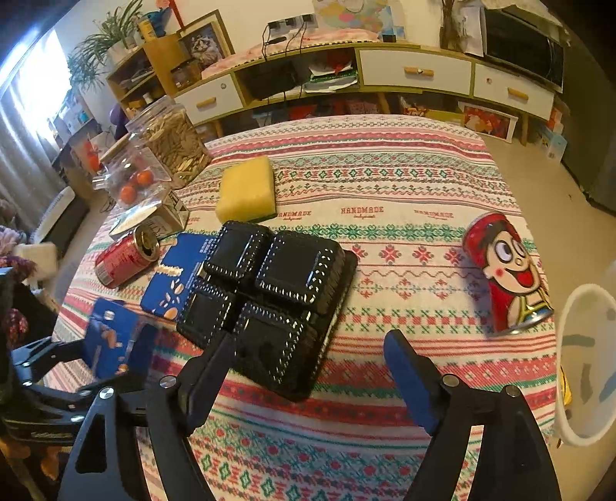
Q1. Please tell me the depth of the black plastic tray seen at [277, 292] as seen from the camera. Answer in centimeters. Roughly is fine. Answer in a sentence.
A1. The estimated depth of the black plastic tray seen at [277, 292] from the camera is 14 centimeters.

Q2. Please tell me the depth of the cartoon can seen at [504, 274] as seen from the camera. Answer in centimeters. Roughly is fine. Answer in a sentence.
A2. The estimated depth of the cartoon can seen at [504, 274] from the camera is 11 centimeters.

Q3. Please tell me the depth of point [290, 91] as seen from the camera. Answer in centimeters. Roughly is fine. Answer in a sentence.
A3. The estimated depth of point [290, 91] from the camera is 81 centimeters.

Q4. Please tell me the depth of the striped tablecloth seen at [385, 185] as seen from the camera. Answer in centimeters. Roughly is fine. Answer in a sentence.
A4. The estimated depth of the striped tablecloth seen at [385, 185] from the camera is 23 centimeters.

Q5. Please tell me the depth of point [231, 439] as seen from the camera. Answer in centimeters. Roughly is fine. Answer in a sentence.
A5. The estimated depth of point [231, 439] from the camera is 13 centimeters.

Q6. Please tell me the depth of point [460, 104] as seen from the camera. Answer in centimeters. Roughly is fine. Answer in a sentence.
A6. The estimated depth of point [460, 104] from the camera is 69 centimeters.

